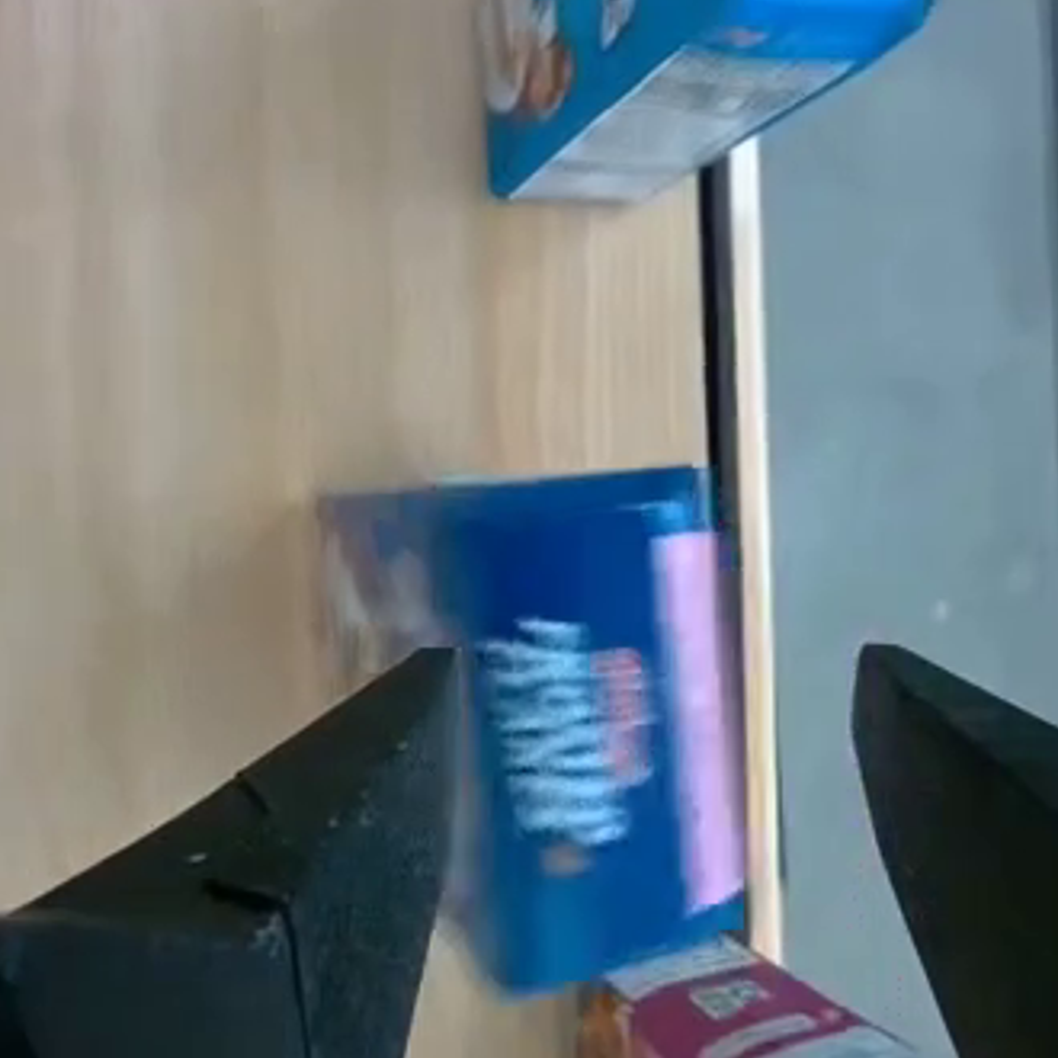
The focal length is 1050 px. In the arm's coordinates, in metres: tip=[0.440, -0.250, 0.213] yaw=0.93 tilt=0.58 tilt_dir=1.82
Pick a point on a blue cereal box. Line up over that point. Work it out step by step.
Blue cereal box: at (575, 726)
Where the gripper would land: (556, 681)
Error right in the image ≈ 0.003 m
Error up in the image ≈ -0.005 m
Image right, in the arm's axes = (cos(yaw), sin(yaw)) = (cos(0.93), sin(0.93)) = (0.598, 0.802)
Image up, in the arm's axes = (-sin(yaw), cos(yaw)) = (-0.802, 0.598)
Move = error right × image right + error up × image up = 0.003 × (0.598, 0.802) + (-0.005) × (-0.802, 0.598) = (0.006, -0.001) m
New position = tip + move = (0.440, -0.250) + (0.006, -0.001) = (0.446, -0.251) m
Length of the move = √(0.006² + (-0.001)²) = 0.006 m
Lined up already (within 0.02 m)? 0.006 < 0.02, so yes
